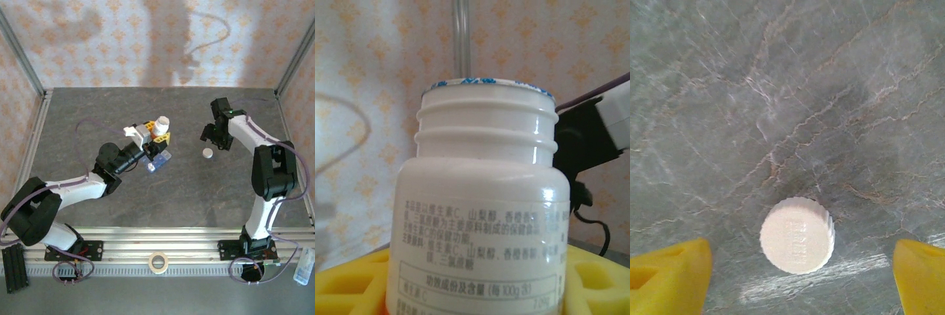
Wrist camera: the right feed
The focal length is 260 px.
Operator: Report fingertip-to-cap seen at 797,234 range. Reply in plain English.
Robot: The distance from the fingertips to the cap seen at 797,234 is 0.046 m.
